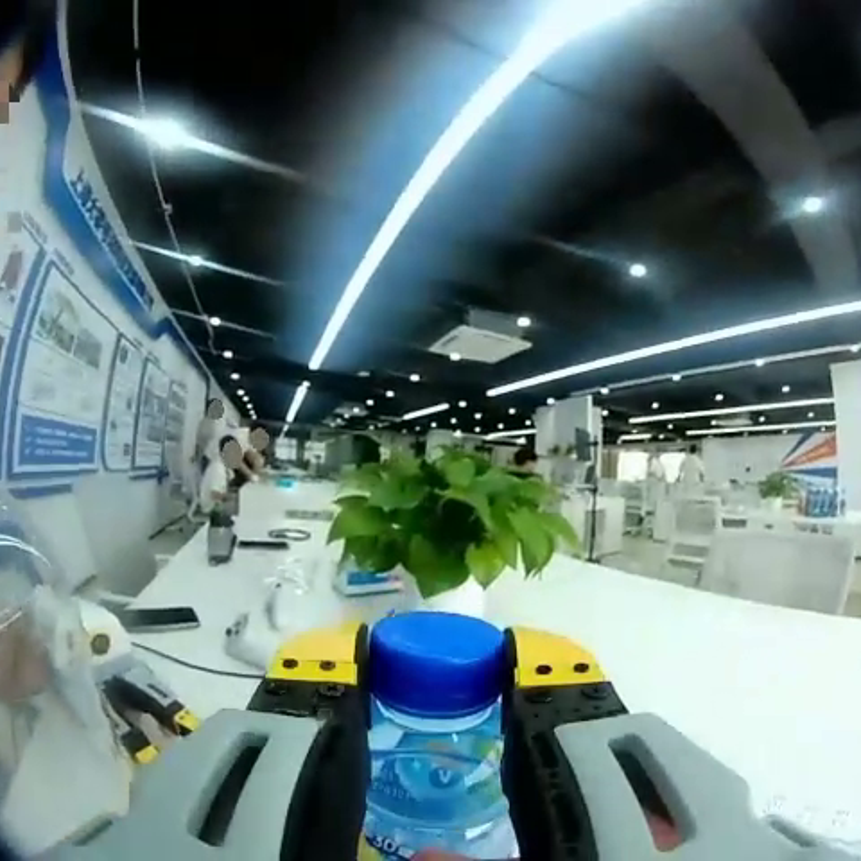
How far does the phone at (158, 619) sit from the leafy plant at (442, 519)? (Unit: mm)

Roughly 479 mm.

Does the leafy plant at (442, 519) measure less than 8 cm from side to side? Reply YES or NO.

NO

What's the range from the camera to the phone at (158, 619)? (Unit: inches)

Looks like 16.7 in.

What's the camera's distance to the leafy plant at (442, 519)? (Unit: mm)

It's roughly 504 mm from the lens.

